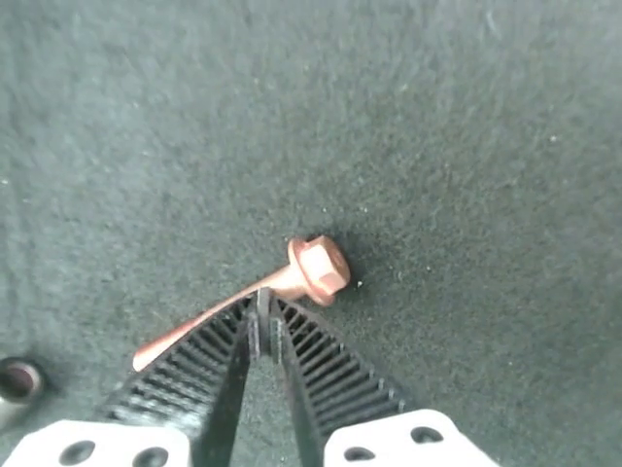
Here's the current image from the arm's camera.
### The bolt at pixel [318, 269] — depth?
The depth at the bolt at pixel [318, 269] is 12.7 cm.

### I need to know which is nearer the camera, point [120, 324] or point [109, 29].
Between point [109, 29] and point [120, 324], the nearer to the camera turns out to be point [109, 29].

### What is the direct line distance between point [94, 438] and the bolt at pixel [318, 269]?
A straight line from point [94, 438] to the bolt at pixel [318, 269] would be 7.1 cm long.

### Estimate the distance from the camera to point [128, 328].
Point [128, 328] has a depth from the camera of 16.1 cm.

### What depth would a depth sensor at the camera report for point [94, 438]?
The photo places point [94, 438] at a depth of 7.1 cm.

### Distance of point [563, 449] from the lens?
Measured from the camera, point [563, 449] is 16.5 cm away.

